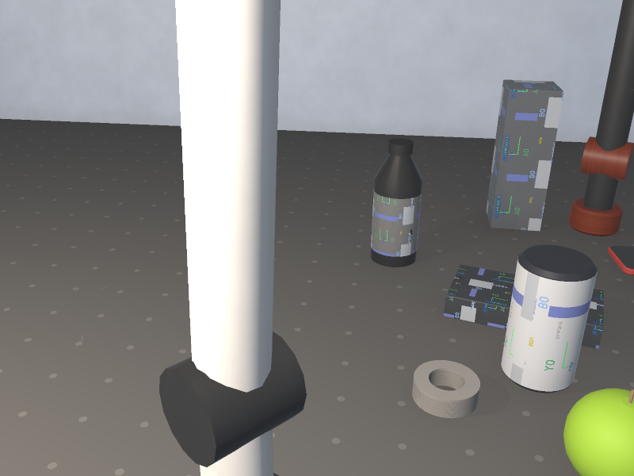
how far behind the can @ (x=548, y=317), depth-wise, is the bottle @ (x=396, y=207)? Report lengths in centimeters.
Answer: 22.8
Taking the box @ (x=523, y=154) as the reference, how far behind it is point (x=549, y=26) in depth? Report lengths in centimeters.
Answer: 39.0
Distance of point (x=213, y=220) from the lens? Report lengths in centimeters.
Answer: 30.3
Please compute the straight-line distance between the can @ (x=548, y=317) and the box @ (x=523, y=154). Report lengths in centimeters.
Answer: 38.5
